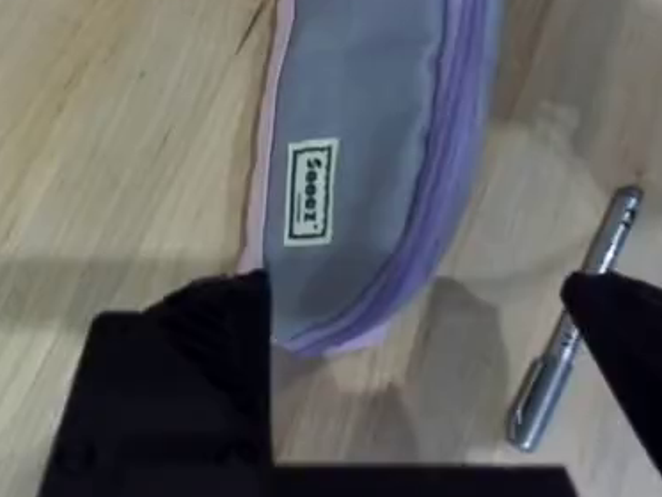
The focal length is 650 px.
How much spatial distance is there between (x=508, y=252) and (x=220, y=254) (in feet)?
0.45

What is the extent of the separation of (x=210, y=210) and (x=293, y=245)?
0.226 ft

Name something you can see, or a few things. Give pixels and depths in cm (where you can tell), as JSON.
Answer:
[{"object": "bag", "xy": [375, 144], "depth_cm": 21.7}, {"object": "silvery pen", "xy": [575, 322]}]

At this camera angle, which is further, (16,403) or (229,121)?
(229,121)

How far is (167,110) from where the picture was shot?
0.29 m

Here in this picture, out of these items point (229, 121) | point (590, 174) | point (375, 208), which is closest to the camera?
point (375, 208)

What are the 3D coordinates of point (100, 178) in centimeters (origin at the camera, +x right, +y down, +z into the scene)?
(-10.1, -3.1, 27.3)

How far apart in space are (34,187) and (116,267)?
4.9cm

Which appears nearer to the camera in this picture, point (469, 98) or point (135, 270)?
point (469, 98)

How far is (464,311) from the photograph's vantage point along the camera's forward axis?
0.31 metres

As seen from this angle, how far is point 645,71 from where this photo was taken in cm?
35.9

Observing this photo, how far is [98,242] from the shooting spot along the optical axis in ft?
0.88

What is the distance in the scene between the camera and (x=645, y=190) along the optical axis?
0.35 meters

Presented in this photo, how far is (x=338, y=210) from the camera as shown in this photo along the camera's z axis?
219 mm

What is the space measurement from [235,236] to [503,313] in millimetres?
131

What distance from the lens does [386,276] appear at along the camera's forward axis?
0.21 m

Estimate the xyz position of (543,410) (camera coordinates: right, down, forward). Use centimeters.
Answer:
(9.5, 7.3, 30.1)

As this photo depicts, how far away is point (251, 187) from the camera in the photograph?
0.29m
